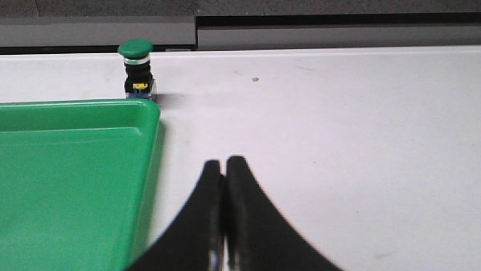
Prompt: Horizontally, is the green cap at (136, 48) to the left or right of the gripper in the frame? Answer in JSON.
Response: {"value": "left"}

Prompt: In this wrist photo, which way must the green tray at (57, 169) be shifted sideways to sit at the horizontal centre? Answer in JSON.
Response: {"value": "right"}

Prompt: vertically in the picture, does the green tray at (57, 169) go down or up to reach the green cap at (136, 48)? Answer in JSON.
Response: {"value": "up"}

